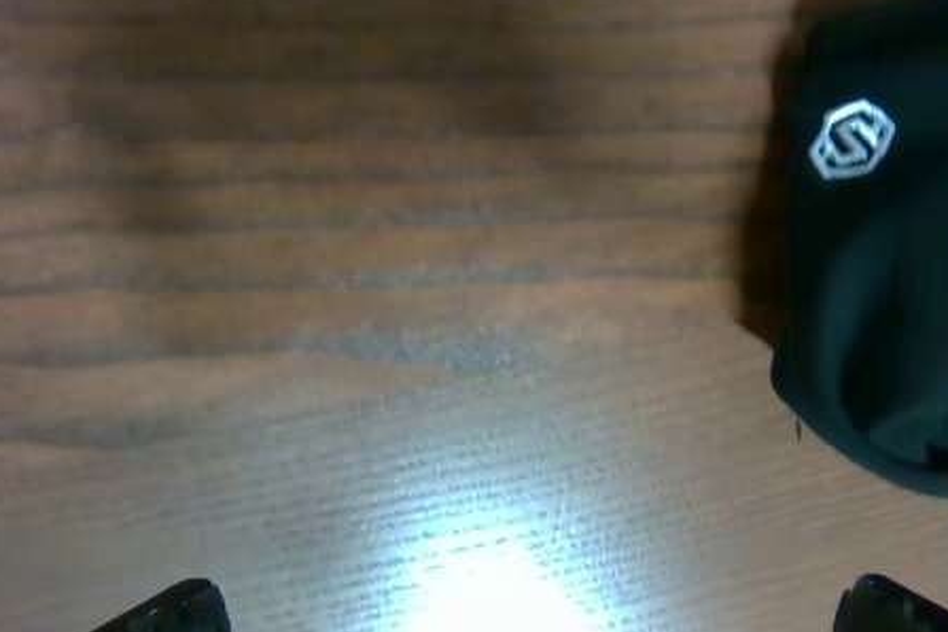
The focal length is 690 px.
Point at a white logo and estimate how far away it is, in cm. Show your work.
Position in the image: (857, 132)
Edges: (836, 179), (869, 103)
Size in pixels = sqrt((869 - 836)^2 + (179 - 103)^2) = 83 px
Real size: about 1.9 cm
Distance = focal length * real size / size in pixels = 690 * 1.9 / 83 = 15.8 cm
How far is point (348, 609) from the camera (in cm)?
17.9
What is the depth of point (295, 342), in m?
0.163
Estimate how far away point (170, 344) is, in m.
0.157
